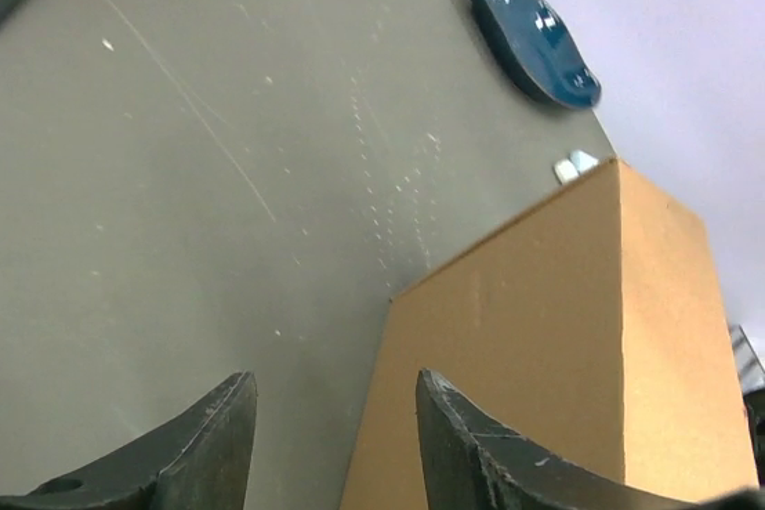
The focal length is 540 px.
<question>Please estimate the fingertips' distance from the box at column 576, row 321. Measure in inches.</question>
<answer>It's 4.8 in.</answer>
